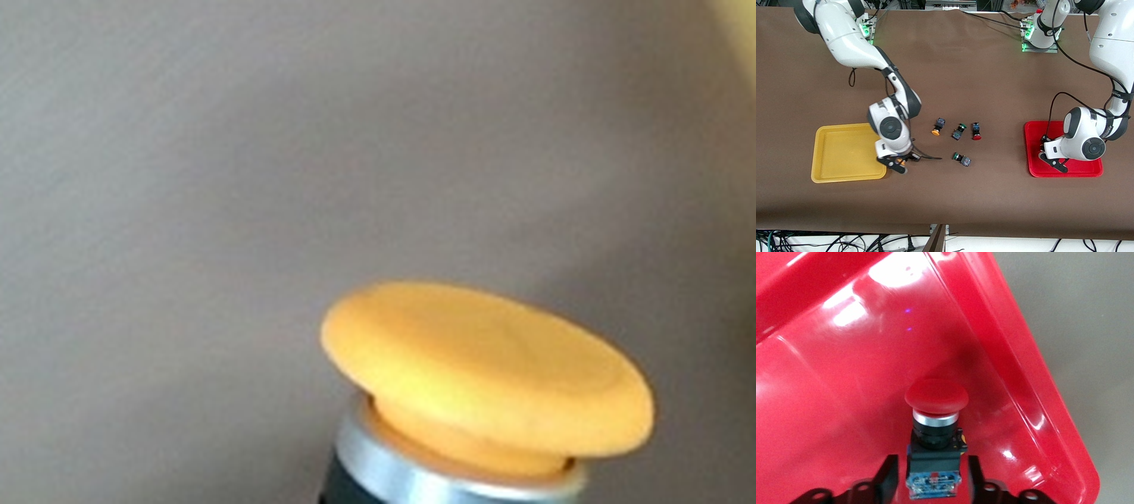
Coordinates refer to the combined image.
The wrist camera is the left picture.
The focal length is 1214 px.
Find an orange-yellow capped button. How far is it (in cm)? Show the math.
Pixel: (485, 370)
Opposite edges: (319, 329), (646, 437)
Size in the image = √((646 − 319)² + (437 − 329)²) = 344 px
True size ≈ 4.0 cm
Distance = focal length × true size ÷ size in the image = 1214 × 4.0 ÷ 344 = 14.1 cm
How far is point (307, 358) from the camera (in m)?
0.209
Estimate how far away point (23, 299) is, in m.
0.209
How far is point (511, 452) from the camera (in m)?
0.138
